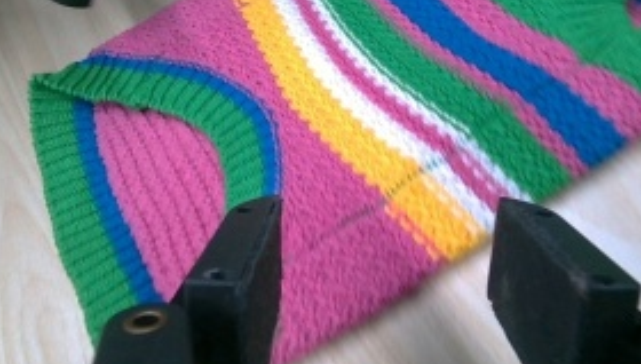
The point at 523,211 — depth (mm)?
About 91 mm from the camera.
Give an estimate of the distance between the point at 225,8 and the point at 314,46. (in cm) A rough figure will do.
~5 cm
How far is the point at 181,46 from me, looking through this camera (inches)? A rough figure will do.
Close to 8 in.
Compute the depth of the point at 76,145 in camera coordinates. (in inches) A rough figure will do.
Looks like 8 in.
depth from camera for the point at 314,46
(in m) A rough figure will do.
Around 0.19 m.
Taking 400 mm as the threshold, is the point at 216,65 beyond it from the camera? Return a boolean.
False
